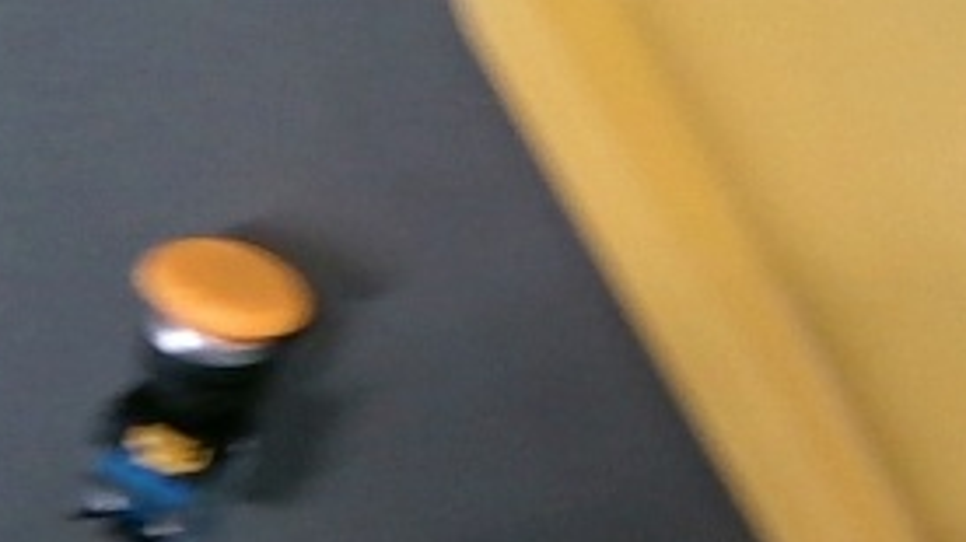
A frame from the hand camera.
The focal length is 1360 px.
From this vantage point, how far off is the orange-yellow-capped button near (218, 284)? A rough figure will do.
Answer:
13in
